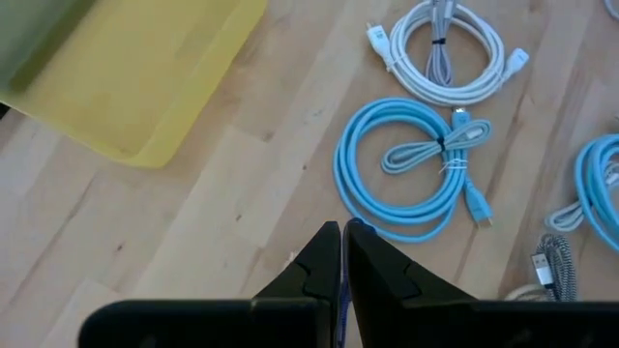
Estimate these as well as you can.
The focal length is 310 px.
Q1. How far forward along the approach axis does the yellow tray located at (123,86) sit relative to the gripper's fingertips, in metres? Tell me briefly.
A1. 0.235 metres forward.

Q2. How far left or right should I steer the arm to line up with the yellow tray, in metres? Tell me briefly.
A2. Probably 0.206 metres to the left.

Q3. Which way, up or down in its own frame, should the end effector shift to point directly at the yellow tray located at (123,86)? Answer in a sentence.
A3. Move up.

